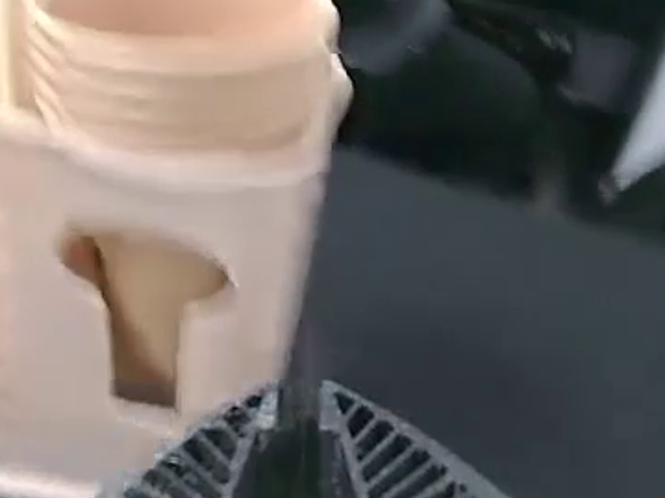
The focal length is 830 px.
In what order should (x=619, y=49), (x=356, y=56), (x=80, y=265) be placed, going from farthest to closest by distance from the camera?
1. (x=619, y=49)
2. (x=356, y=56)
3. (x=80, y=265)

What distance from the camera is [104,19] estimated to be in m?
0.229

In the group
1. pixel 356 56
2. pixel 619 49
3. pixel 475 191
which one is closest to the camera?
pixel 475 191

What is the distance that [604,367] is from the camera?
384 millimetres

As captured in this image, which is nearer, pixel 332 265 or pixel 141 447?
pixel 141 447

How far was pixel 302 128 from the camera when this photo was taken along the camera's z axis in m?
0.210

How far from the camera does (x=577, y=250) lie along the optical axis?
1.480 ft

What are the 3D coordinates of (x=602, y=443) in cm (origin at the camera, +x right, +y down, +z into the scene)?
(11.5, 8.2, 34.8)

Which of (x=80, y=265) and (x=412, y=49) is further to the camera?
(x=412, y=49)

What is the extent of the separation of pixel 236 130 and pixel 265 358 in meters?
0.079

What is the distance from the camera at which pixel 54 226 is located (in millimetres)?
222

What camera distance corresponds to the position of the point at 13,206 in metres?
0.221

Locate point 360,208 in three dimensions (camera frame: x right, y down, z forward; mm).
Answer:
(15, -22, 453)

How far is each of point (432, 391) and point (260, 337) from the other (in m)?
0.136

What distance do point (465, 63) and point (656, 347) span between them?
2.161ft

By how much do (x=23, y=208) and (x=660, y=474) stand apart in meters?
0.267

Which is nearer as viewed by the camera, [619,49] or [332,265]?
[332,265]

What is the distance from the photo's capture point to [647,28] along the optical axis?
1461 millimetres

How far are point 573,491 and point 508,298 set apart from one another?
0.367ft

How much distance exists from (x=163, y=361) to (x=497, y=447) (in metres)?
0.153

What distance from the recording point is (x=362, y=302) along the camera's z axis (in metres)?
0.395

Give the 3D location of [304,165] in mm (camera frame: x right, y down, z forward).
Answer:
(-7, -21, 208)

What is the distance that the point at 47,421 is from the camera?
28.1 cm
